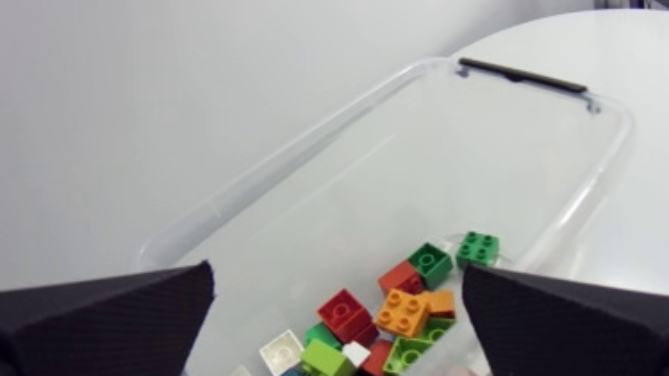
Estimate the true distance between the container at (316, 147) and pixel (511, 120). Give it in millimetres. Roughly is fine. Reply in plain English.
My estimate is 144 millimetres.
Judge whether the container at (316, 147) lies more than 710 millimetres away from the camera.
no
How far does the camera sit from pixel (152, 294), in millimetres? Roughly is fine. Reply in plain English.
Around 73 millimetres.
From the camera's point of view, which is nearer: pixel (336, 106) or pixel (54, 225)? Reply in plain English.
Going with pixel (54, 225).
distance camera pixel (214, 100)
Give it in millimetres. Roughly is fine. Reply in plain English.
It's about 487 millimetres away.
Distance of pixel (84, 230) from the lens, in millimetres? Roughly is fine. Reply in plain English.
Roughly 427 millimetres.
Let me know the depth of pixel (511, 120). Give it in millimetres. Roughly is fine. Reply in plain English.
273 millimetres, roughly.
